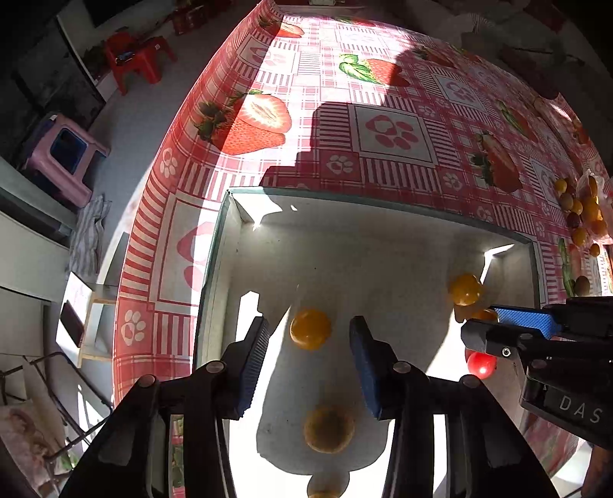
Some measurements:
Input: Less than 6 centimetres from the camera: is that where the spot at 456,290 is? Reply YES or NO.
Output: NO
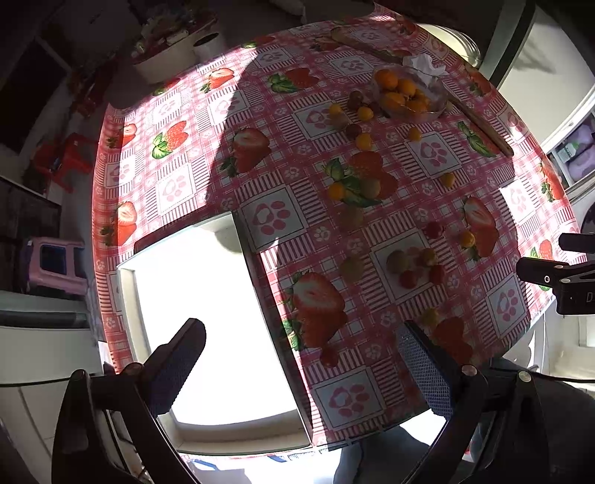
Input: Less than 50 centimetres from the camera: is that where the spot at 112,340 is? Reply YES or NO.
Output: YES
